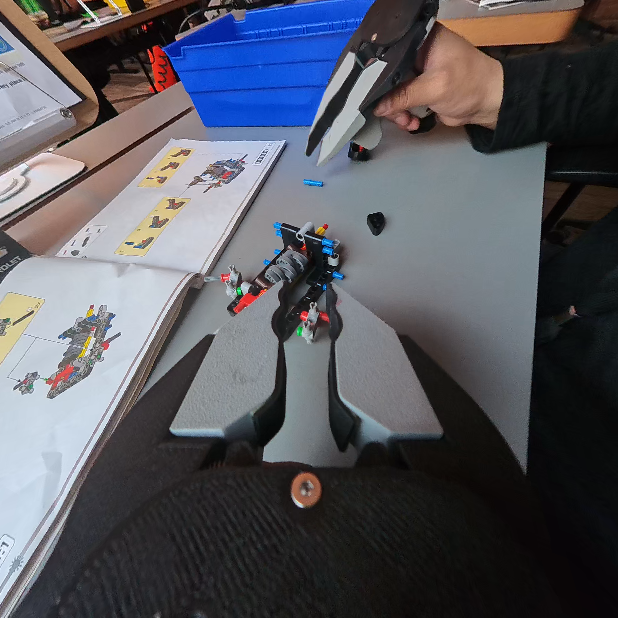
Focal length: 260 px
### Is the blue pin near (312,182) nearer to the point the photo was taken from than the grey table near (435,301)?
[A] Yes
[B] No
B

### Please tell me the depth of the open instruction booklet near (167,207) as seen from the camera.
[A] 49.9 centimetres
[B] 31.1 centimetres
B

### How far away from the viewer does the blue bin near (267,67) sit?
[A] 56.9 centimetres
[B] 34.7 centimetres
B

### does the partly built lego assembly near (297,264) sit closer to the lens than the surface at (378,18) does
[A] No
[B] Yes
B

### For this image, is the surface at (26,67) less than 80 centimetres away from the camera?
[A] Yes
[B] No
A

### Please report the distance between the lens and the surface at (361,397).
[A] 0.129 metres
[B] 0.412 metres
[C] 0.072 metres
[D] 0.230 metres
C

